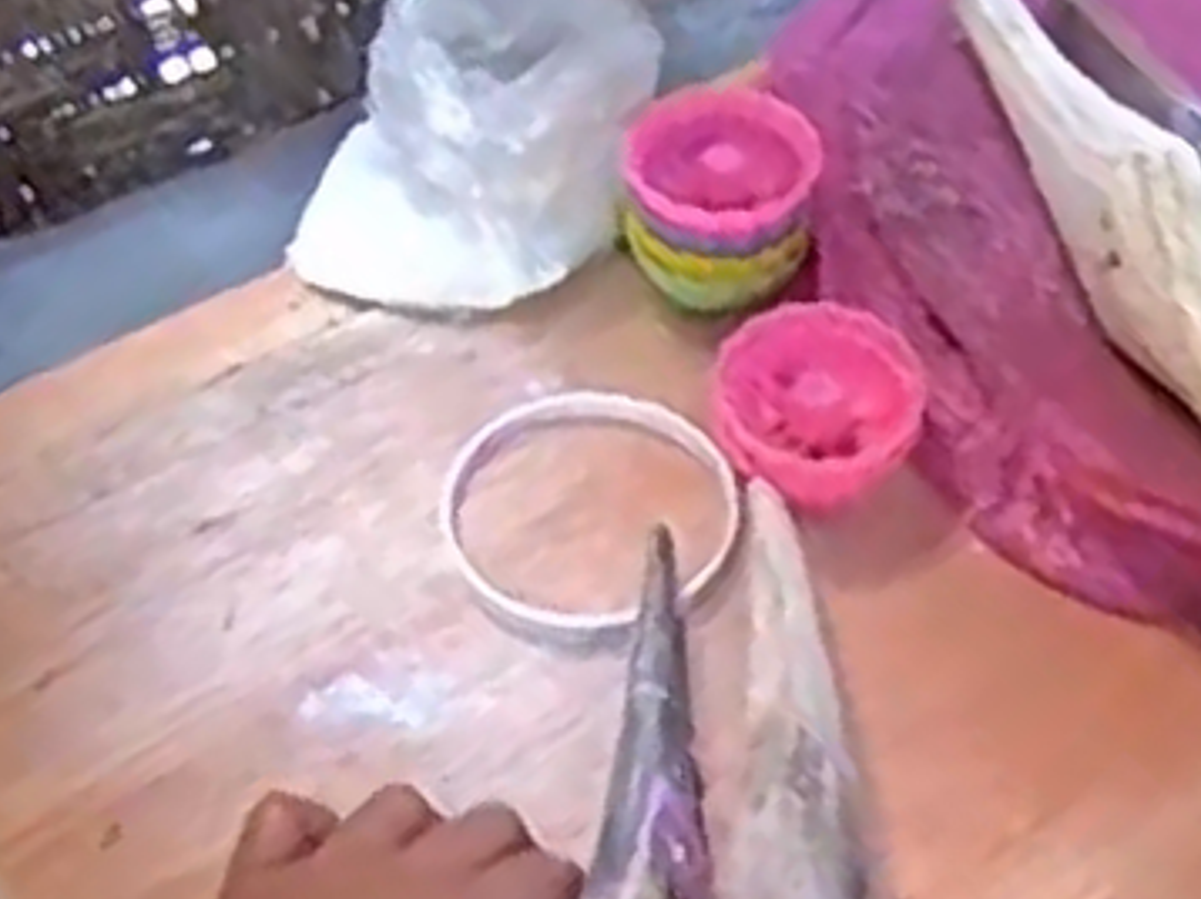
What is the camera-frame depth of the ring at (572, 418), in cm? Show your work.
Edge pixels: (436, 515), (745, 515)
Actual size across the line of sight ≈ 9.6 cm
Size in the image = 745 - 436 = 309 px
Focal length ≈ 1970 px
Depth = focal length · actual size / size in the image = 1970 · 9.6 / 309 = 61.2 cm
